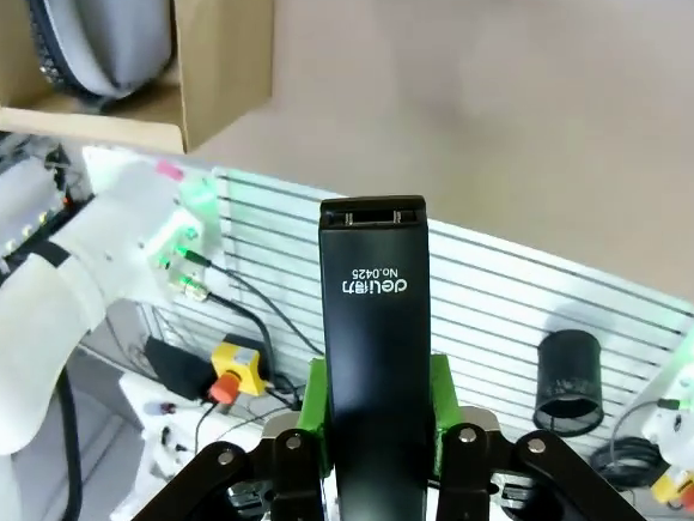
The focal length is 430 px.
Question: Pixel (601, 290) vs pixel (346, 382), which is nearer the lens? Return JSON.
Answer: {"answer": "pixel (346, 382)"}

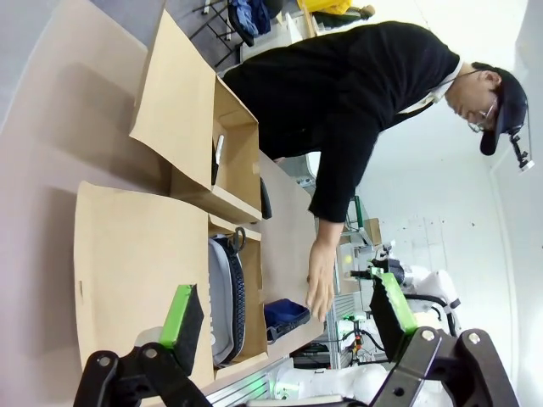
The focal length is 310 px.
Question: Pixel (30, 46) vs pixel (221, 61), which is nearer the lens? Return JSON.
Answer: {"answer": "pixel (30, 46)"}

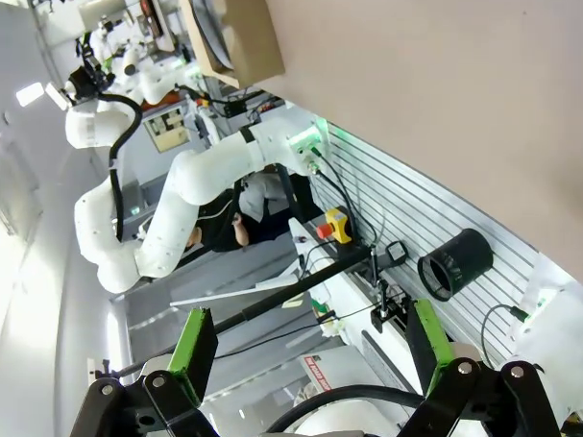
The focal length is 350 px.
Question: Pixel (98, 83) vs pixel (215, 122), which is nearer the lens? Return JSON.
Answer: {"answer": "pixel (98, 83)"}

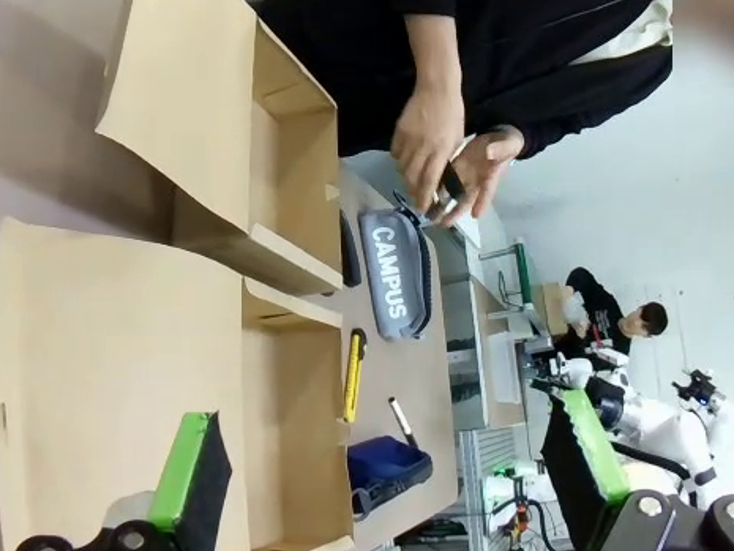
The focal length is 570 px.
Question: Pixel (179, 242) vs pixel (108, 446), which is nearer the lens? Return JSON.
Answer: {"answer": "pixel (108, 446)"}

